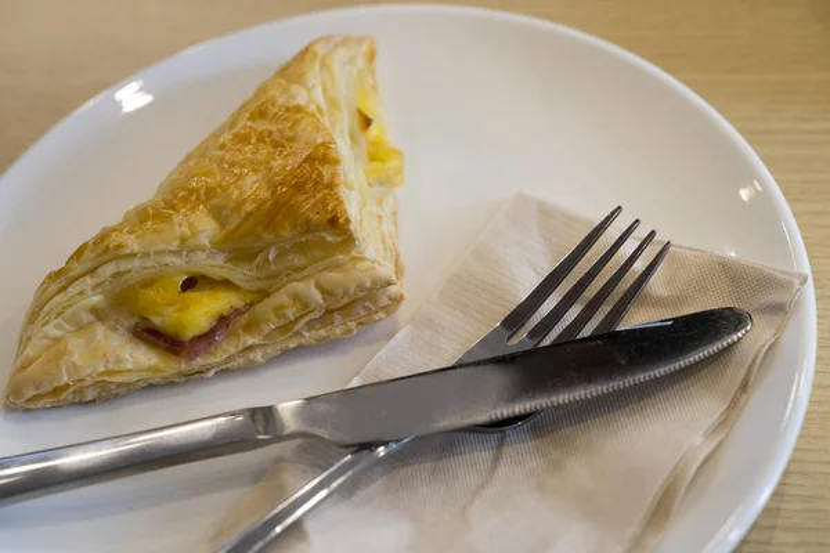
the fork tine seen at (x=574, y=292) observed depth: 27 cm.
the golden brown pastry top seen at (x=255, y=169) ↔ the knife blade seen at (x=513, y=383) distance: 9 cm.
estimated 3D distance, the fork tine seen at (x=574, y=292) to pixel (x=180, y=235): 10 cm.
